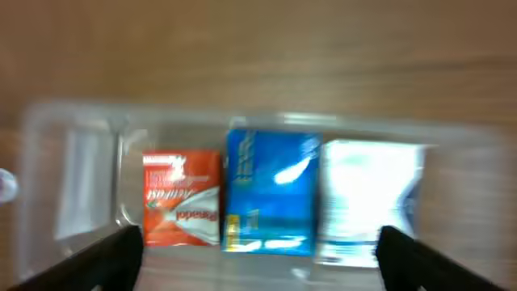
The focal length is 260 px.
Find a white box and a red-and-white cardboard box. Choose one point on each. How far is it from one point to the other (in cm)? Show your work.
White box: pixel (367, 198), depth ≈ 22.1 cm
Red-and-white cardboard box: pixel (182, 198), depth ≈ 23.2 cm
Difference across the image ≈ 16.0 cm
Depth difference = 23.2 − 22.1 = 1.1 cm
Distance = √(difference across the image² + depth difference²) = √(16.0² + 1.1²) = 16.0 cm
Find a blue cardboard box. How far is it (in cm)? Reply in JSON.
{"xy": [271, 194], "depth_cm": 23.2}
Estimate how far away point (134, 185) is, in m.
0.27
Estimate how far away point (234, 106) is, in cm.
26.9
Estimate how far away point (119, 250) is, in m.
0.08
